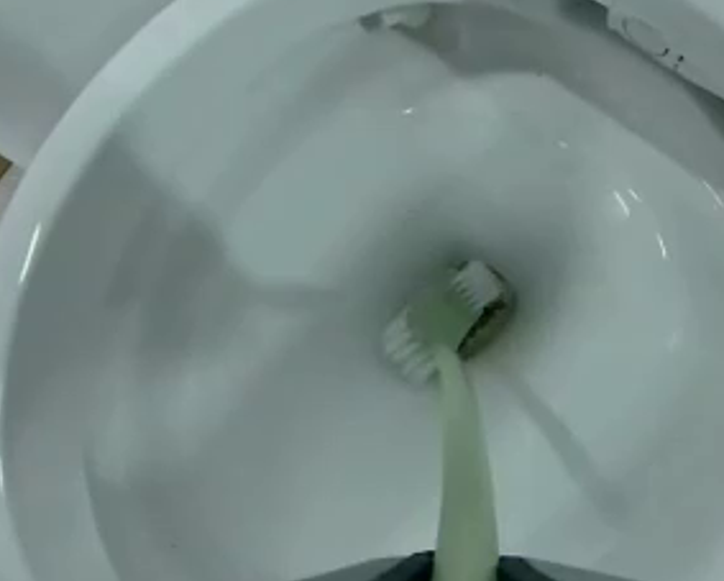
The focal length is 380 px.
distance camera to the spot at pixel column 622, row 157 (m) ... 0.24
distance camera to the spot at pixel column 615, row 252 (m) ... 0.24
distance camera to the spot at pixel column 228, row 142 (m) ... 0.23
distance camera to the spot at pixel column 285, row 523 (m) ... 0.20
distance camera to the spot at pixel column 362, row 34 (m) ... 0.27
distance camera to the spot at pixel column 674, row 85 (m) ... 0.17
